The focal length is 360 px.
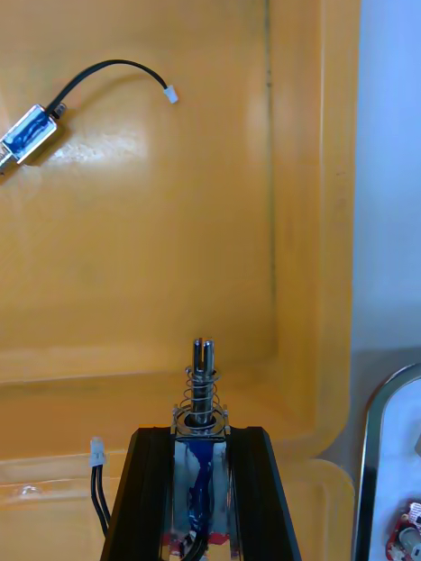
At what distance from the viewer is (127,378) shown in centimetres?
23.6

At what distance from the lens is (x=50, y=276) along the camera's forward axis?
0.217 metres

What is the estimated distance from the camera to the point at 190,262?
0.221 m

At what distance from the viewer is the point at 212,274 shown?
0.734 ft

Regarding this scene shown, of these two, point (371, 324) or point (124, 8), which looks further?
point (371, 324)

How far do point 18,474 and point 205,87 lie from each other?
0.749ft

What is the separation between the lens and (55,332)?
227mm

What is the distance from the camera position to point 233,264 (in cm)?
22.3

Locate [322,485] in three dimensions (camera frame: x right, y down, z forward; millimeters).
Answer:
(60, 110, 191)

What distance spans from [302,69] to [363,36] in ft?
0.243

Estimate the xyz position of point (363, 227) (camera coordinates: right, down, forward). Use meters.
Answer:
(0.097, -0.034, 0.224)

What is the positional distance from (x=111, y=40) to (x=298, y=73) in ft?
0.339

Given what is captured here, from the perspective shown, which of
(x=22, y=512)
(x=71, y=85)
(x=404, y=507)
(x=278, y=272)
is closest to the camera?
(x=71, y=85)

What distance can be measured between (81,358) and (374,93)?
0.798ft

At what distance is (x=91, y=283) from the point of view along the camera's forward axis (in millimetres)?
220

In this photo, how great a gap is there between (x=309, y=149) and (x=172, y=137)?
84mm

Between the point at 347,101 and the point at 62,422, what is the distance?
0.215 metres

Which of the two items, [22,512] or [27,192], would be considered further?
[22,512]

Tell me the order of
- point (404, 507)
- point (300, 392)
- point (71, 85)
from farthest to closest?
point (404, 507) → point (300, 392) → point (71, 85)

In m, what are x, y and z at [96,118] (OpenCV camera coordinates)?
(-0.064, -0.091, 0.194)

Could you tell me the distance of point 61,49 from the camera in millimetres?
184

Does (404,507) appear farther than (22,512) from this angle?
Yes

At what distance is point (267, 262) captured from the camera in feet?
0.734
